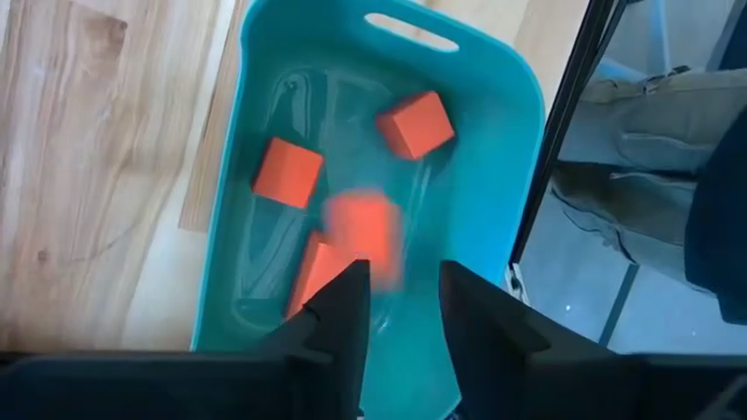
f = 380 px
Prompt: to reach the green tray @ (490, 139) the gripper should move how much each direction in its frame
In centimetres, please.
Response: 5.5 cm to the right, 2.1 cm up, 12.1 cm forward

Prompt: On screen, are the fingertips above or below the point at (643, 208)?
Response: below

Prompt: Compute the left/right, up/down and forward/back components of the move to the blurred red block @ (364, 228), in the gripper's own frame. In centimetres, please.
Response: 1.8 cm to the left, 3.8 cm down, 13.4 cm forward

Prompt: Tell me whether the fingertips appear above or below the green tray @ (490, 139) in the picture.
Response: below

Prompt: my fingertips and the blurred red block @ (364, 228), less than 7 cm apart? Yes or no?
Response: no

